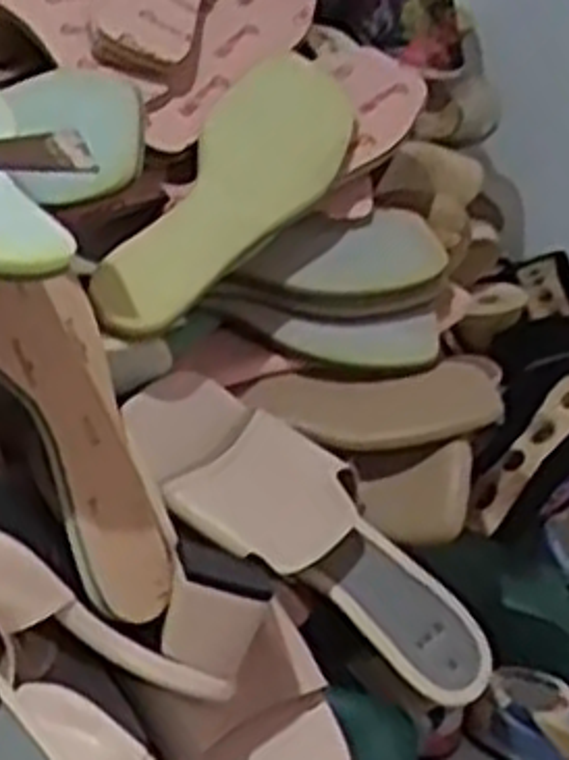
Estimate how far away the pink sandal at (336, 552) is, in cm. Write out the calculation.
Endpoints: (127, 400), (492, 668)
Actual size ≈ 24.6 cm
Apparent size = √((492 − 127)² + (668 − 400)²) = 453 px
Focal length ≈ 1320 px
Distance from the camera = focal length × actual size / apparent size = 1320 × 24.6 / 453 = 71.7 cm
